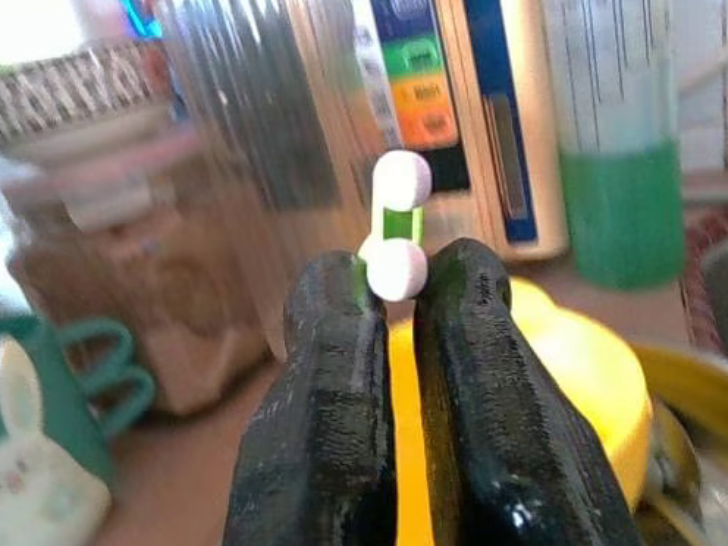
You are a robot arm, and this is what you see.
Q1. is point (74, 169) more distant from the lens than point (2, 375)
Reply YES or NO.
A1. YES

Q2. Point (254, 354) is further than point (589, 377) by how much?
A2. By about 142 mm.

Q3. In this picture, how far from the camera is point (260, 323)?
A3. It's roughly 328 mm from the lens.

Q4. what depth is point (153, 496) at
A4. About 276 mm.

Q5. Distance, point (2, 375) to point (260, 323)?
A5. About 135 mm.

